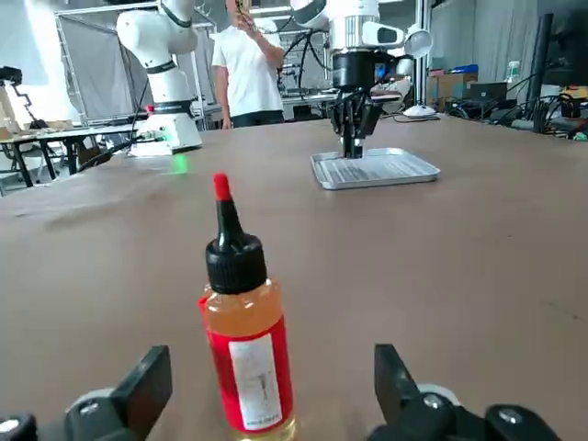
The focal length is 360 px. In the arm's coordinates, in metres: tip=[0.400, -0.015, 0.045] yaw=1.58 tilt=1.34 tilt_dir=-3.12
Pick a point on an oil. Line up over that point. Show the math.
Oil: pixel (245, 346)
Where the gripper would land: (275, 346)
Gap right in the picture ≈ -0.009 m
Gap up in the picture ≈ -0.018 m
Picture right, in the arm's axes = (cos(yaw), sin(yaw)) = (cos(1.58), sin(1.58)) = (-0.009, 1.000)
Picture up, in the arm's axes = (-sin(yaw), cos(yaw)) = (-1.000, -0.009)
Move = gap right × picture right + gap up × picture up = -0.009 × (-0.009, 1.000) + (-0.018) × (-1.000, -0.009) = (0.018, -0.009) m
Goal = tip + move = (0.400, -0.015) + (0.018, -0.009) = (0.418, -0.024) m
Length of the move = √(0.018² + (-0.009)²) = 0.02012 m
Lined up before moving (within 0.02 m)? 0.02012 ≥ 0.02, so no
